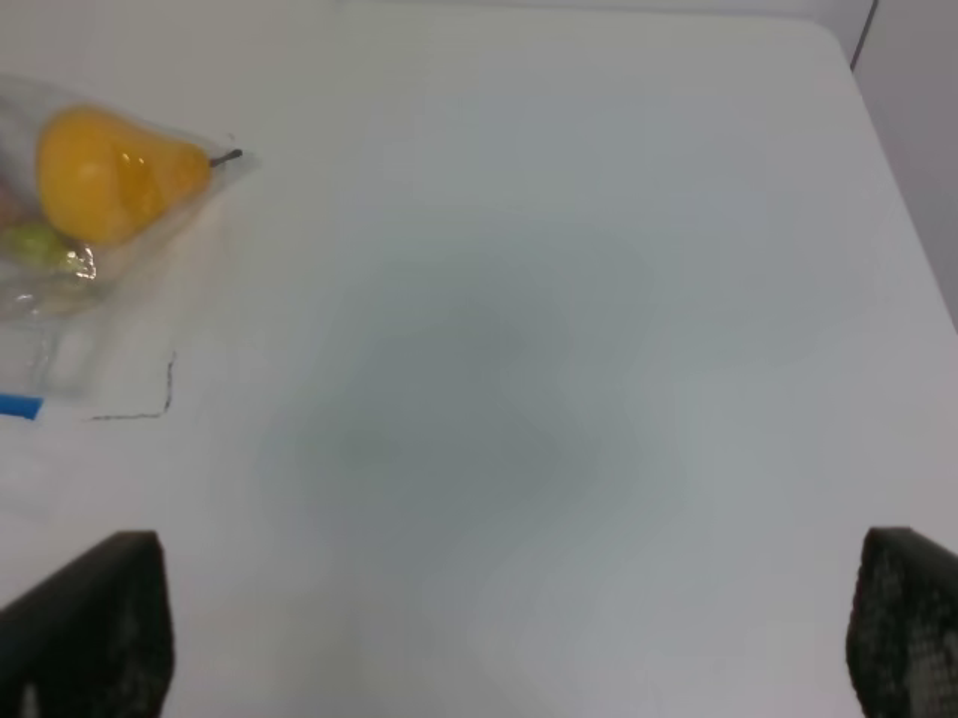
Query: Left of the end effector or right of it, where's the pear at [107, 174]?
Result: Left
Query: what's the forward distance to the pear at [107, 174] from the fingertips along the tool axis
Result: 15.4 in
